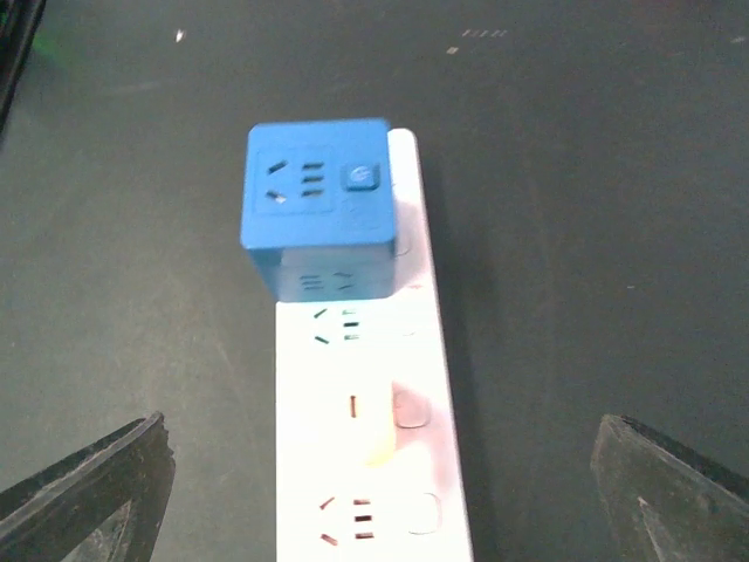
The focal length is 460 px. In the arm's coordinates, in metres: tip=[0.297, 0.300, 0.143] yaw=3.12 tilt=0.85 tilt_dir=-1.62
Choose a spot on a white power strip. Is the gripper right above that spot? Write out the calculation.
White power strip: at (370, 482)
Going straight down, the gripper lands at: (376, 453)
Error right in the image ≈ -0.002 m
Error up in the image ≈ -0.010 m
Image right, in the arm's axes = (cos(yaw), sin(yaw)) = (cos(3.12), sin(3.12)) = (-1.000, 0.022)
Image up, in the arm's axes = (-sin(yaw), cos(yaw)) = (-0.022, -1.000)
Move = error right × image right + error up × image up = -0.002 × (-1.000, 0.022) + (-0.010) × (-0.022, -1.000) = (0.002, 0.010) m
Goal = tip + move = (0.297, 0.300) + (0.002, 0.010) = (0.299, 0.310) m
Distance to move = √(0.002² + 0.010²) = 0.010 m
Lined up (within 0.02 m)? 0.010 < 0.02, so yes
